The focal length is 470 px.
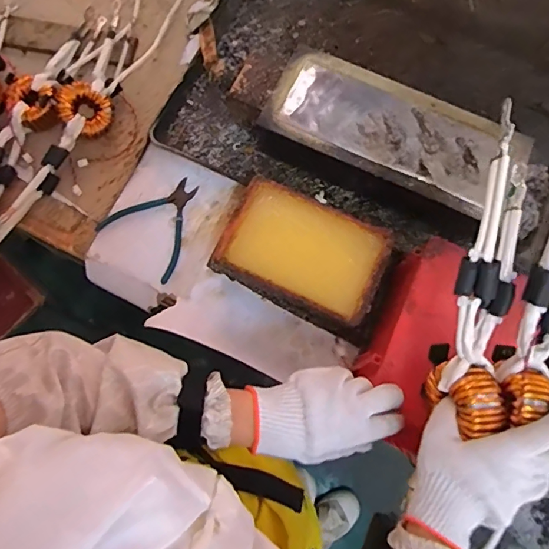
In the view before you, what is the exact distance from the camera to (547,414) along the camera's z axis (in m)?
0.396

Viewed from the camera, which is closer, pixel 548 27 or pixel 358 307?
pixel 358 307

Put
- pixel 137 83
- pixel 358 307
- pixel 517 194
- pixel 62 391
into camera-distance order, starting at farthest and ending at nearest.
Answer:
pixel 137 83 → pixel 358 307 → pixel 517 194 → pixel 62 391

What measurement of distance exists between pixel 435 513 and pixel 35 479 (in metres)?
0.316

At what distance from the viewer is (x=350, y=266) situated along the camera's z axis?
1.937ft

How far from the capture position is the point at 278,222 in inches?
24.08

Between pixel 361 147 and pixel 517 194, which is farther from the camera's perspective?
pixel 361 147

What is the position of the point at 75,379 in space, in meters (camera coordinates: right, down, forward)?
(-0.161, 0.085, 0.381)

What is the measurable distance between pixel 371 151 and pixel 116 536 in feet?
1.708

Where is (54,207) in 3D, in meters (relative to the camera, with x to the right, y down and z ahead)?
(-0.327, -0.099, 0.700)

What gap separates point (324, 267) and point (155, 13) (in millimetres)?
532

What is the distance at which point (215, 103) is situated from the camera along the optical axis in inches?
28.52

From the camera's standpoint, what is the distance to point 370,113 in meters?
0.626

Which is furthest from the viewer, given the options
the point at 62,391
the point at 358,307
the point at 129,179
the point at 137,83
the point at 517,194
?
the point at 137,83

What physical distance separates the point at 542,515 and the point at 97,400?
152.3 centimetres

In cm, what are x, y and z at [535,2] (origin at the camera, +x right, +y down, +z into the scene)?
(44.3, -46.1, 79.9)

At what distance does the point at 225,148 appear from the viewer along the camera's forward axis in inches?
27.60

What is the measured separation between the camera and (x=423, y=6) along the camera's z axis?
0.776m

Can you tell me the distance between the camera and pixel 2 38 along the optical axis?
750 mm

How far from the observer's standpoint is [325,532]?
4.013 feet

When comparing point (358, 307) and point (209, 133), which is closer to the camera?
point (358, 307)

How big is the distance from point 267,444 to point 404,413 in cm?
15.6

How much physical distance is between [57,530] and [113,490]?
0.113 ft
